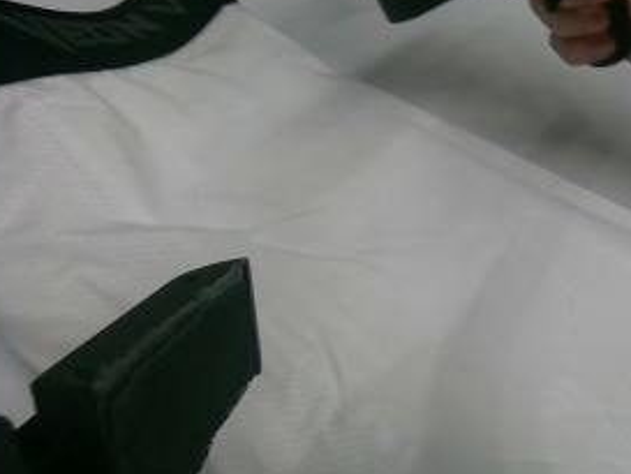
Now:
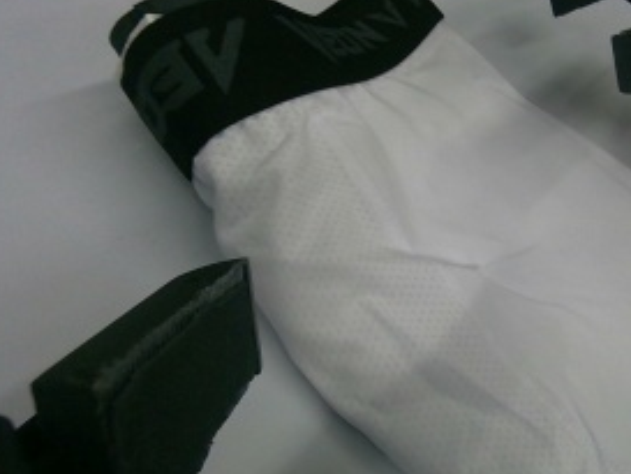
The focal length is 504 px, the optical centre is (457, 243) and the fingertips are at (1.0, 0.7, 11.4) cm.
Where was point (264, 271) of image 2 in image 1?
out of view
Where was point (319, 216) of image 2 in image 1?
[28, 198]
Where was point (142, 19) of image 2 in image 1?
out of view
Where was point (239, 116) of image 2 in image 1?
out of view
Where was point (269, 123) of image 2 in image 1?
out of view
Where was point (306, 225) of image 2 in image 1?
[8, 208]
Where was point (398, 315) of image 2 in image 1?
[121, 284]
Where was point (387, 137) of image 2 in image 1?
[141, 119]
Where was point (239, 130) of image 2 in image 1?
out of view
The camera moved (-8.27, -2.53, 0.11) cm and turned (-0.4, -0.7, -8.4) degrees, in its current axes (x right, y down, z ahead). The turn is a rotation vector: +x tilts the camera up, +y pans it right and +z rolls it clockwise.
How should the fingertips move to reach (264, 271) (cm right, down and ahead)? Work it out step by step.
Match in image 1: out of view, so can't triangulate
Depth ≈ 14.3 cm
Right of the camera = (x - centre x) * depth / focal length = (264 - 457) * 14.3 / 504 = -5.5 cm
Down from the camera = (y - centre y) * depth / focal length = (271 - 243) * 14.3 / 504 = 0.8 cm
From the fingertips = (right, down, depth) - fingertips = (-5.5, 0.8, 14.3) - (1.0, 0.7, 11.4) = (-6.5, 0.1, 2.9) cm
If I closed now, would that point be between the fingertips? no
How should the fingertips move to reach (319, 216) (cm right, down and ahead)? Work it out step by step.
Match in image 1: (28, 198)
Lens distortion: small
Without the rotation = (28, 198) rotated by (0.4, 0.7, 8.4) degrees = (49, 134)
Disparity in x = 49 - 319 = -270 px
Pixels from centre = 49 - 457 = -408 px
Depth = (focal length * move right - pixels from centre * move ahead) / disparity = (504 * (-8.27) - (-408) * 0.11) / (-270) = (-4168.08 - (-44.88)) / (-270) = -4123.2 / (-270) = 15.3 cm
Right of the camera = (x - centre x) * depth / focal length = (319 - 457) * 15.3 / 504 = -4.2 cm
Down from the camera = (y - centre y) * depth / focal length = (216 - 243) * 15.3 / 504 = -0.8 cm
From the fingertips = (right, down, depth) - fingertips = (-4.2, -0.8, 15.3) - (1.0, 0.7, 11.4) = (-5.2, -1.5, 3.9) cm
If I closed now, would that point be between the fingertips? no
